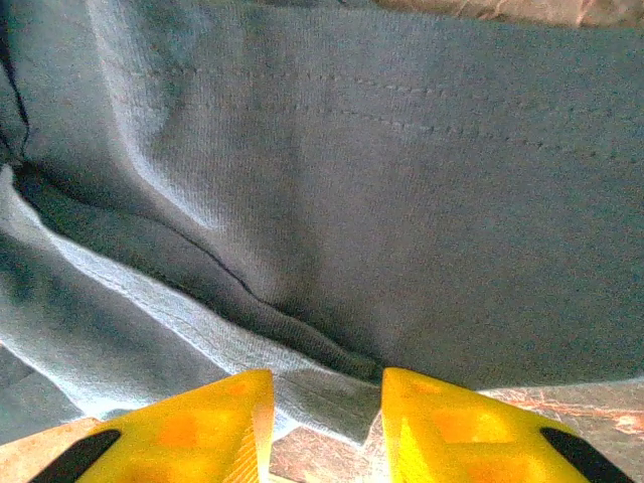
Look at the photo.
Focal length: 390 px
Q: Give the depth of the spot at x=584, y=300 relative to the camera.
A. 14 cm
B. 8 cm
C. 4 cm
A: B
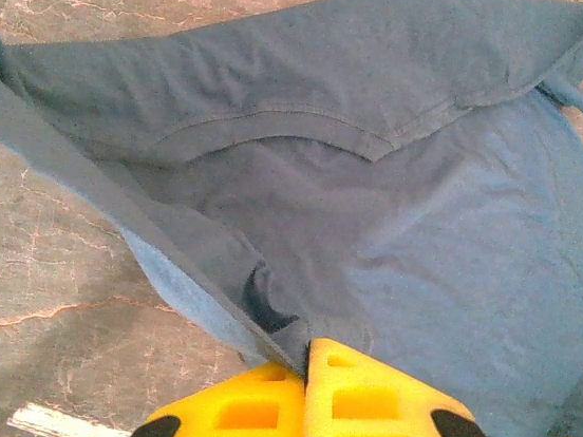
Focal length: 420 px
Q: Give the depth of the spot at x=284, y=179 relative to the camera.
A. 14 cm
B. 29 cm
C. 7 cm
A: B
